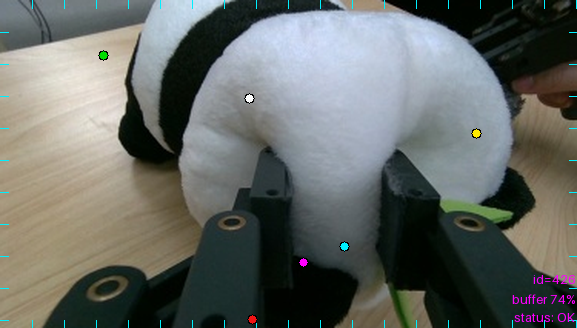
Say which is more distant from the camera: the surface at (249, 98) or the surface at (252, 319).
the surface at (249, 98)

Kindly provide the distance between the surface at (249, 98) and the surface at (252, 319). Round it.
roughly 6cm

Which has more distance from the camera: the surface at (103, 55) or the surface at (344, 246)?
the surface at (103, 55)

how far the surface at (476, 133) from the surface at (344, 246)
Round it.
roughly 6cm

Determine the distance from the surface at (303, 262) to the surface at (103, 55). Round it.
roughly 34cm

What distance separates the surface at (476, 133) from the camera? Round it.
roughly 11cm

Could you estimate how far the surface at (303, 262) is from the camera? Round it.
roughly 10cm

